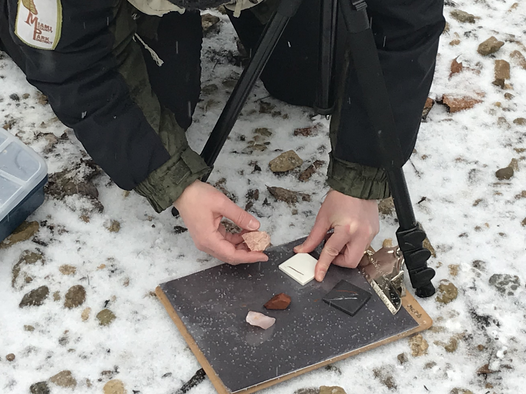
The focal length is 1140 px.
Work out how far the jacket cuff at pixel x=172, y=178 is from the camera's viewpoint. The range from the camera to the jacket cuff at pixel x=172, y=178 is 1.64 m.
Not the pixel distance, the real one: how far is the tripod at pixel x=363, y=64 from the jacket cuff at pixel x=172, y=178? Going straight from the tripod at pixel x=363, y=64 to the jacket cuff at pixel x=172, y=178 covers 0.36 m.
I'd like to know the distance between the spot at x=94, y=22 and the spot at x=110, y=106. The estimated distance from the spot at x=110, y=106 to the spot at x=94, y=22 is 0.12 m.
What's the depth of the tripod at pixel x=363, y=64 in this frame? The distance between the lens and the tripod at pixel x=363, y=64 is 1.44 m.
